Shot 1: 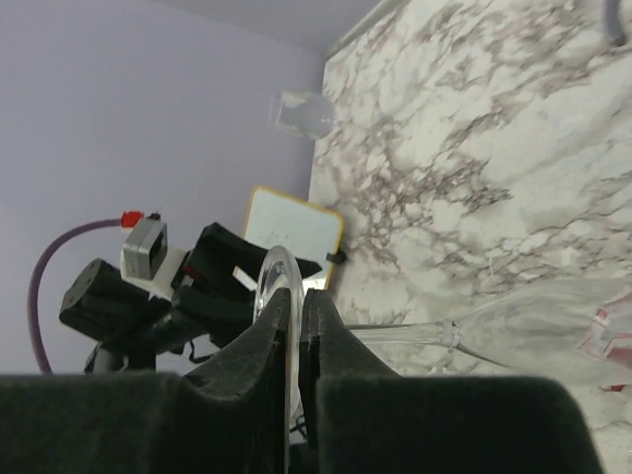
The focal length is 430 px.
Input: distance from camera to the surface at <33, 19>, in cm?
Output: Estimated at 77.3 centimetres.
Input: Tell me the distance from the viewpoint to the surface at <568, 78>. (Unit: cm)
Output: Looks like 39.2 centimetres.
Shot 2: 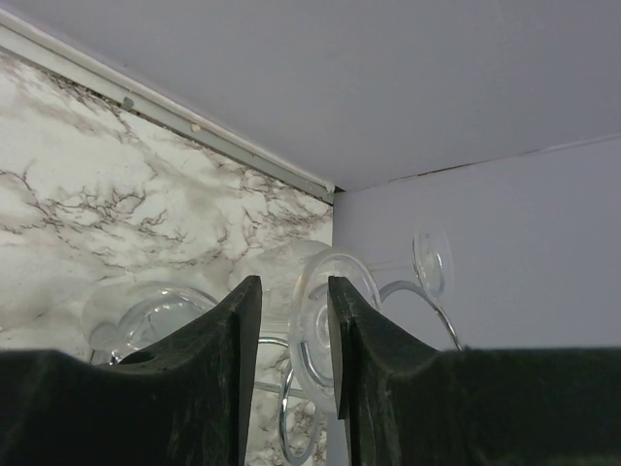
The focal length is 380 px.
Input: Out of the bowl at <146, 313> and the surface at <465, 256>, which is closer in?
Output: The bowl at <146, 313> sits closer.
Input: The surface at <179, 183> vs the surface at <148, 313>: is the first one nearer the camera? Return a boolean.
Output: false
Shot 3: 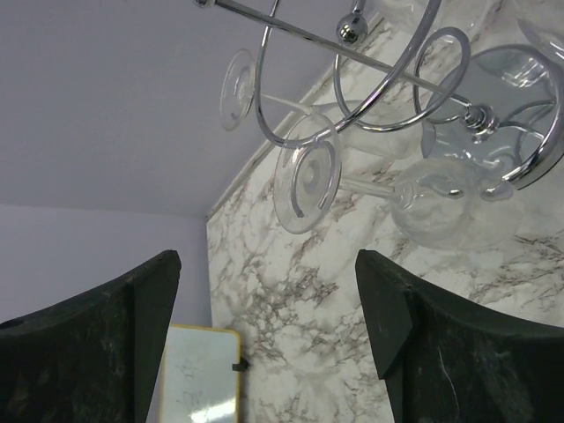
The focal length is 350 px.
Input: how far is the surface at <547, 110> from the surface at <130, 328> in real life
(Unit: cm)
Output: They're about 34.8 centimetres apart.
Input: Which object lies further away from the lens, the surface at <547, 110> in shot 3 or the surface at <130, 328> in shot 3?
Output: The farther one is the surface at <547, 110> in shot 3.
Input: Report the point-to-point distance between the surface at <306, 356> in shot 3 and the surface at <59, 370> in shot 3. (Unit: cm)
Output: approx 55.5 centimetres
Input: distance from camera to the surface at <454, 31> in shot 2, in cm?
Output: Around 30.2 centimetres.
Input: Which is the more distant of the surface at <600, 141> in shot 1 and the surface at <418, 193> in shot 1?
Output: That's the surface at <418, 193> in shot 1.
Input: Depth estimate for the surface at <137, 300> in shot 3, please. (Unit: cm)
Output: About 10.2 centimetres from the camera.
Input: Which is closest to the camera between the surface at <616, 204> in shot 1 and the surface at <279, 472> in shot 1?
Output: The surface at <279, 472> in shot 1, by the look of it.
